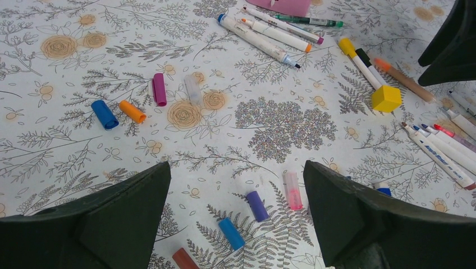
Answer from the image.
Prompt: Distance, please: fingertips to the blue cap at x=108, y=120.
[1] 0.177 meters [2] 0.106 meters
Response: [1] 0.177 meters

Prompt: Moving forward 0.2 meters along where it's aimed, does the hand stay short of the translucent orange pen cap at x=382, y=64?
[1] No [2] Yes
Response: [2] Yes

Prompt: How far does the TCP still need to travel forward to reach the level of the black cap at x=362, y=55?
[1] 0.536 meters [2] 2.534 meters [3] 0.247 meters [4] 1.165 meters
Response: [3] 0.247 meters

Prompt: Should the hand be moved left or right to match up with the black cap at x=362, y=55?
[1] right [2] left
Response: [1] right

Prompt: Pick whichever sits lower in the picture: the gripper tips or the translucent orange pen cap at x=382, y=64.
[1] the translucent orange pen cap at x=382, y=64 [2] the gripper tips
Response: [2] the gripper tips

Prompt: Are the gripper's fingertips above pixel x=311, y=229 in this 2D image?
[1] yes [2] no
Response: [1] yes

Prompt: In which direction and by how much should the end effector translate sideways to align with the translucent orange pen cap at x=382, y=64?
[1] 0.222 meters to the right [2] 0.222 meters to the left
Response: [1] 0.222 meters to the right

